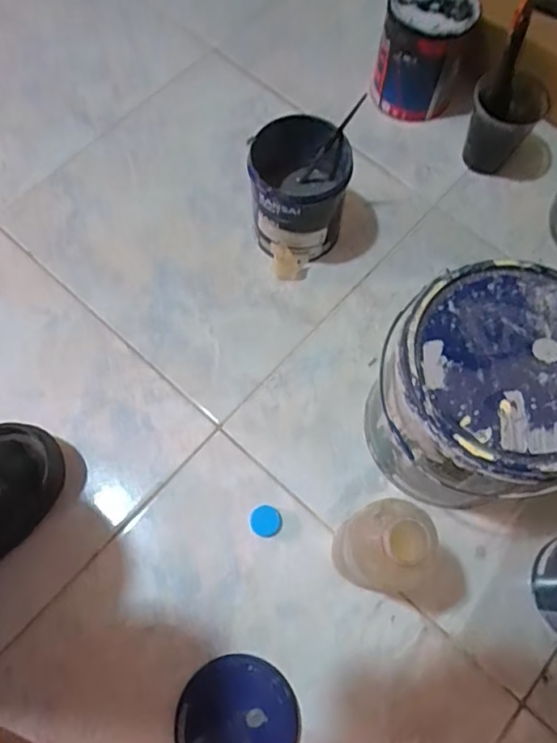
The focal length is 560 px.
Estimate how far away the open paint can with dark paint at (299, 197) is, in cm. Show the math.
Endpoints: (299, 114), (299, 277)
Physical size: about 18.5 cm
Size in pixels = 277 - 114 = 163 px
Distance from the camera = focal length * physical size / size in pixels = 560 * 18.5 / 163 = 63.6 cm
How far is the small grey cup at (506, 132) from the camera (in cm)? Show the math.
Endpoints: (494, 70), (494, 174)
Physical size: about 12.9 cm
Size in pixels = 174 - 70 = 104 px
Distance from the camera = focal length * physical size / size in pixels = 560 * 12.9 / 104 = 69.5 cm
